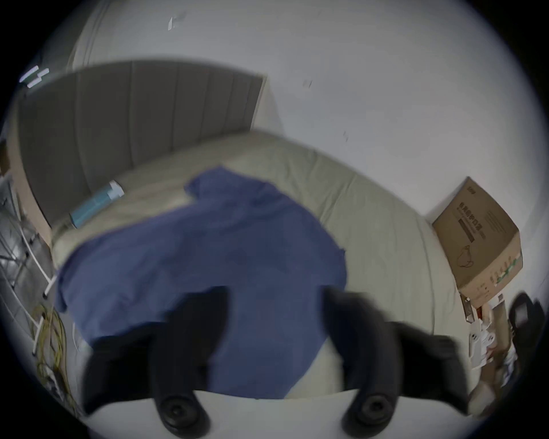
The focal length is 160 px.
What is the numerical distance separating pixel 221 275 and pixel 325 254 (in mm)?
206

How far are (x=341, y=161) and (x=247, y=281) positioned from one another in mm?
916

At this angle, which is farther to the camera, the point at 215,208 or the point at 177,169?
the point at 177,169

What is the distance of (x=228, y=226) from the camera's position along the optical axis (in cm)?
29.3

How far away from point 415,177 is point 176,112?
126.7cm

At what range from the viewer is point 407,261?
403 millimetres

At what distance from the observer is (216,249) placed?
25.5cm

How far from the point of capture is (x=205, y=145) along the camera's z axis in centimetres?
53.6

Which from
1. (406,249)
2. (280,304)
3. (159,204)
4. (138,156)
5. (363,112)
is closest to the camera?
(280,304)

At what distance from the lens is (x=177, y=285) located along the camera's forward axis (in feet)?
0.65

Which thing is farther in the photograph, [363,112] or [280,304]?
[363,112]

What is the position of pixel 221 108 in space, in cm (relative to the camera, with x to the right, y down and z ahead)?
(-23.1, -49.0, 57.7)

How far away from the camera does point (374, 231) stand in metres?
0.45

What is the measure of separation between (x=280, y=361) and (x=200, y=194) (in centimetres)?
34.1

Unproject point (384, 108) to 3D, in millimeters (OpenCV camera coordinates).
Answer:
(607, -620, 626)

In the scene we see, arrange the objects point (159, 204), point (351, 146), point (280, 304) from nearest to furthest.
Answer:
point (280, 304), point (159, 204), point (351, 146)

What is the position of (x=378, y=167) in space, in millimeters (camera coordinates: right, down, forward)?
(635, -325, 834)

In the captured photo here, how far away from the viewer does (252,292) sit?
0.752 feet

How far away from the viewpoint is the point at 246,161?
0.51m

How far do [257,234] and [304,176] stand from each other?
0.34 meters

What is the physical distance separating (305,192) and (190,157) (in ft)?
1.22

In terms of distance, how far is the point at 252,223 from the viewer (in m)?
0.32

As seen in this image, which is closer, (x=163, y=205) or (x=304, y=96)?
(x=163, y=205)
